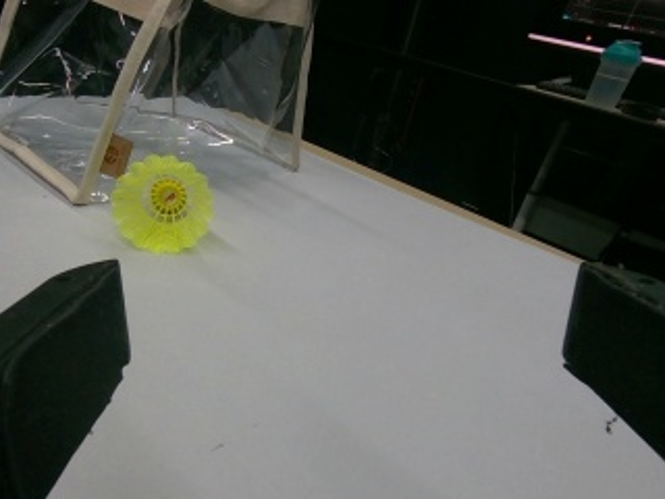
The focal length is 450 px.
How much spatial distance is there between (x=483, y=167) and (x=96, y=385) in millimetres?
1904

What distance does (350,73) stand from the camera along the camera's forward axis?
195.5 cm

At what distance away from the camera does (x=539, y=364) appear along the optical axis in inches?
11.42

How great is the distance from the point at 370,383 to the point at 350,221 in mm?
205

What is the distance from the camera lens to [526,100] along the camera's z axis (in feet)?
3.54

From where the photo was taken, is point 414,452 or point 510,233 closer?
point 414,452

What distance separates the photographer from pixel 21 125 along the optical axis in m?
0.43

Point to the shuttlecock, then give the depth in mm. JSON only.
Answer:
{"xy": [163, 204], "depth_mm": 296}

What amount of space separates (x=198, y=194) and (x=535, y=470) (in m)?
0.25

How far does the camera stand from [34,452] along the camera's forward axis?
56 millimetres

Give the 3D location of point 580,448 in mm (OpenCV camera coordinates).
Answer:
(126, 101, 235)

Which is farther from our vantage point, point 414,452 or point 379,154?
point 379,154

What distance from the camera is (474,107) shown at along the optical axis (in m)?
1.79

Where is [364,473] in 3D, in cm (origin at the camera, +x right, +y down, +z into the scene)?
(1.3, 9.4, 19.0)

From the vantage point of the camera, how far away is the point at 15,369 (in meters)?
0.05

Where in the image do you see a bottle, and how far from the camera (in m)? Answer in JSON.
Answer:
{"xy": [614, 71], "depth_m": 1.205}

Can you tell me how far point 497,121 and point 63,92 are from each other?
1.64m

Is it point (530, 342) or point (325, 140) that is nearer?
point (530, 342)

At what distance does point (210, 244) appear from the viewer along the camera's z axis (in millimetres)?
324
